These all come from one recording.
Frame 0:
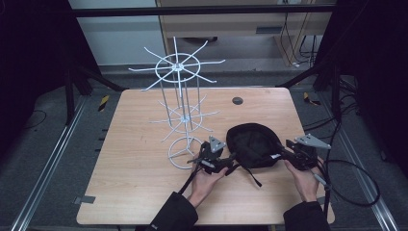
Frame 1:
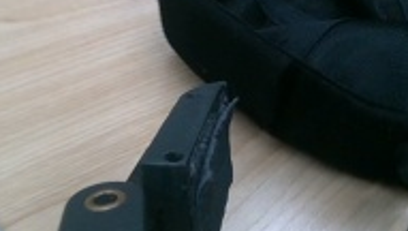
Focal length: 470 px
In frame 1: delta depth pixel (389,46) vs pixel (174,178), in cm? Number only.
10.4
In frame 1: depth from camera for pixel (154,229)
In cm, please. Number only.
7.6
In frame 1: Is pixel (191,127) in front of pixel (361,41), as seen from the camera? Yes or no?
yes
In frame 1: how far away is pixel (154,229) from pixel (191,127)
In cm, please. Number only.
1.9
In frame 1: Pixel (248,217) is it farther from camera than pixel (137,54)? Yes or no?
no
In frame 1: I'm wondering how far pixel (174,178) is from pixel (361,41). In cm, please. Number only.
13.2
